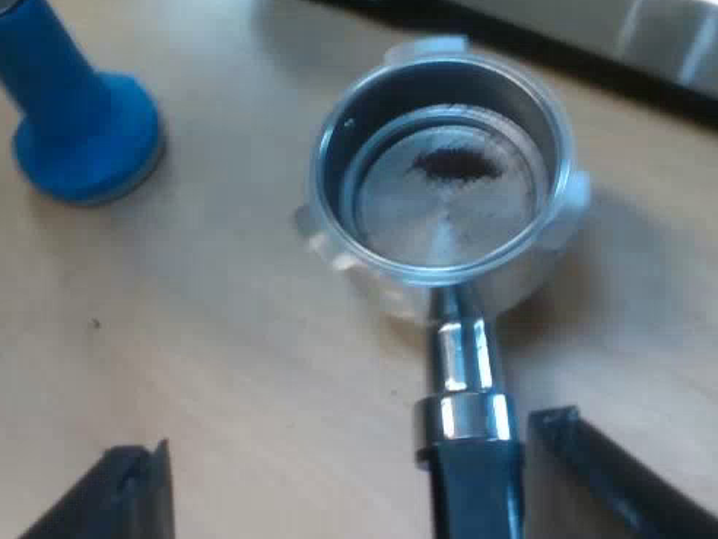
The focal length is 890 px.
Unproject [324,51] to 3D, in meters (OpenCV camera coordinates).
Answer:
(-0.012, -0.076, 0.314)

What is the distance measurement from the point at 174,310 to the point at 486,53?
13.4cm

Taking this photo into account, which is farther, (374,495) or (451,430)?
(374,495)

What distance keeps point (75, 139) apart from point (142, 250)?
0.04 meters

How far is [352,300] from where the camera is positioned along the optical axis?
0.26 metres

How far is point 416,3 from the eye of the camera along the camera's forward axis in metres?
0.30

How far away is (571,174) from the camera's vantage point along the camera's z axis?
19.2cm

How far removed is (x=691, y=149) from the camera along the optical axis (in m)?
0.27

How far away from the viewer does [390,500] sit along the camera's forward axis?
226mm

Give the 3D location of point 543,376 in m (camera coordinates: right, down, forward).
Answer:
(0.049, 0.028, 0.237)

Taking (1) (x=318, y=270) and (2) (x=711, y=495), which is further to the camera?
(1) (x=318, y=270)

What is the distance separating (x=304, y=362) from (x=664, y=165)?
11.9cm

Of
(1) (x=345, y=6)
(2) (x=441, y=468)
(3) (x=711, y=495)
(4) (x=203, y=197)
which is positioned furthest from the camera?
(1) (x=345, y=6)

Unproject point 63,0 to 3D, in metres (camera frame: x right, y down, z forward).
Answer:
(-0.117, -0.107, 0.356)

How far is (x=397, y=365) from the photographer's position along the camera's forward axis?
0.25m

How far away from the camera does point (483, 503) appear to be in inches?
7.30

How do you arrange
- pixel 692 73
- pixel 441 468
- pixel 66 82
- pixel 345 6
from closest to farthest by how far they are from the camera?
pixel 441 468 < pixel 692 73 < pixel 66 82 < pixel 345 6

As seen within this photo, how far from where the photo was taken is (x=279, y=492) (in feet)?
0.76

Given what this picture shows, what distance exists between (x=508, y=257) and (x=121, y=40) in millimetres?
211

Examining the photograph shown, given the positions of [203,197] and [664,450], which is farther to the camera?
[203,197]

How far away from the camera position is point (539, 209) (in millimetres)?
202

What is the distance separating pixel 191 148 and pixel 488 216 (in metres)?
0.13

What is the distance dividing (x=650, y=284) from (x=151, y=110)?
16.1 centimetres
